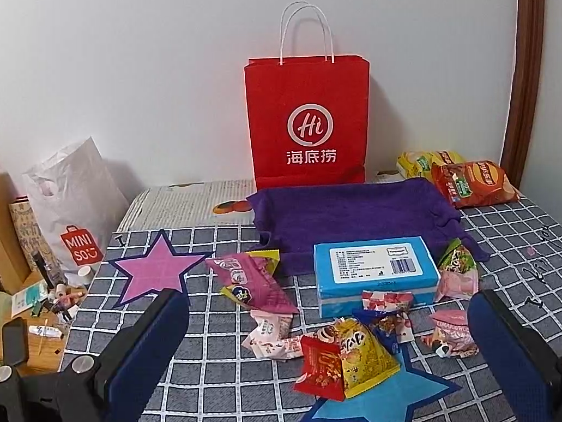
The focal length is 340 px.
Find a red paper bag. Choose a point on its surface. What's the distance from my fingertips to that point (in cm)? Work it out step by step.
Where the fingertips would meet: at (328, 282), depth: about 13.1 cm
Red paper bag: at (306, 106), depth: about 59.3 cm
Forward = object depth - fingertip depth = 59.3 - 13.1 = 46.2 cm
Right of the fingertips: about -4.1 cm
Down from the fingertips: about -19.6 cm
Straight-line distance = sqrt(forward^2 + right^2 + down^2) = sqrt(46.2^2 + (-4.1)^2 + (-19.6)^2) = 50.4 cm
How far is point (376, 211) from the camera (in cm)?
63.3
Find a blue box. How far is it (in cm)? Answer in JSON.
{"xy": [351, 268], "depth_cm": 41.7}
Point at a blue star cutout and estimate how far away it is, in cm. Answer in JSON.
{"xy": [384, 409], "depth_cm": 29.5}
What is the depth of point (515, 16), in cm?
69.2
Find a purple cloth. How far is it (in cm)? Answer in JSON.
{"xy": [296, 219], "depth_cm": 60.5}
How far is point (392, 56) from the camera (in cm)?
69.8
